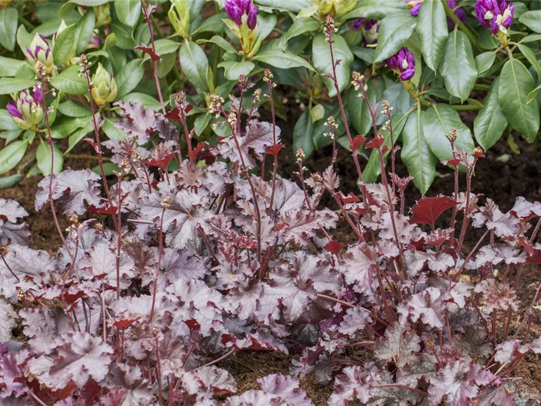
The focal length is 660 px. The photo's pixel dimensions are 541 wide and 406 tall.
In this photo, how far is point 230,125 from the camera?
1.58 m

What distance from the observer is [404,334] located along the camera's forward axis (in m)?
1.67

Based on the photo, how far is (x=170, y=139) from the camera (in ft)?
7.02

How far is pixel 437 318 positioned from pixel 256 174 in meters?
1.41

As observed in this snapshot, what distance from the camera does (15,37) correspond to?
2.79 metres

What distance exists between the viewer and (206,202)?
77.1 inches

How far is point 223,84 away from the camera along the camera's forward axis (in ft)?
8.47

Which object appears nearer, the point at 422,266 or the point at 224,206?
the point at 422,266

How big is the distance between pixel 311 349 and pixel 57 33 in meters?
1.61

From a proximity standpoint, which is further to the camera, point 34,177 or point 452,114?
point 34,177

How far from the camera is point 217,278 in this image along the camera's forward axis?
6.17 feet

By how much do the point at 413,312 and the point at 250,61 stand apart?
1.22 metres

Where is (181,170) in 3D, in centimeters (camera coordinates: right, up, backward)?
(-26, 10, -194)

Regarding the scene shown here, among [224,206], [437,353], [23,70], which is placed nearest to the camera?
[437,353]

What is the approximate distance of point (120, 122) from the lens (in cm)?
211

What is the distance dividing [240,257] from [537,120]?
1104mm

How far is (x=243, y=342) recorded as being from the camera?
1.66 metres

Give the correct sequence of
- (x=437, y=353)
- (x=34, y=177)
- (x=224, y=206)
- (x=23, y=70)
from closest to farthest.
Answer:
(x=437, y=353)
(x=224, y=206)
(x=23, y=70)
(x=34, y=177)

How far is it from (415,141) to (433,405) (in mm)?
1069

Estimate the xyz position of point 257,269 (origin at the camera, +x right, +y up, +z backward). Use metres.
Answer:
(-0.04, -0.18, -1.81)

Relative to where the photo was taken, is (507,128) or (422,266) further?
(507,128)

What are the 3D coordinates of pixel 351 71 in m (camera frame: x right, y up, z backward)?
(0.32, 0.52, -2.60)

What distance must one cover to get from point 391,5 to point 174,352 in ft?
4.88
